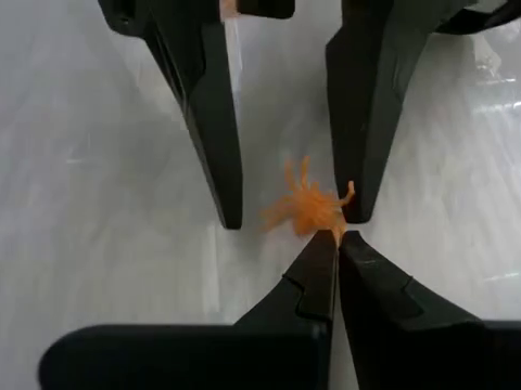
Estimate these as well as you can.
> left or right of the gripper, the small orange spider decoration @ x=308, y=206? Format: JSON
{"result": "left"}
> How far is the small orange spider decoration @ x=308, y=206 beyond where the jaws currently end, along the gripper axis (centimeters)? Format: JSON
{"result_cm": 0.5}
